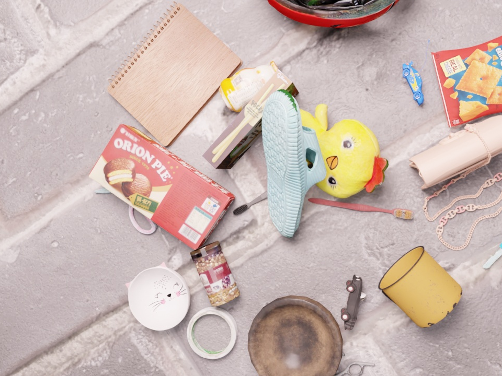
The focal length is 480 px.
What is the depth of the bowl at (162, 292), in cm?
88.3
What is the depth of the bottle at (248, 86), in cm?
83.7
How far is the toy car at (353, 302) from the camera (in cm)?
83.3
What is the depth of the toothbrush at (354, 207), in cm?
83.9
